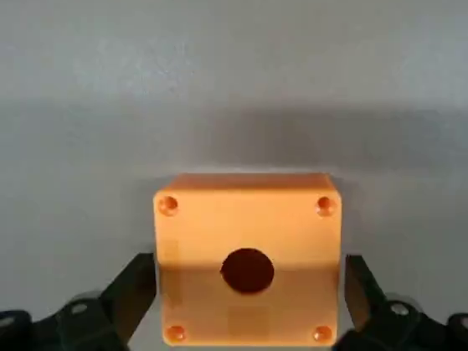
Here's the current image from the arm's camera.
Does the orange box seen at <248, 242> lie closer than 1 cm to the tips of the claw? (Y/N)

N

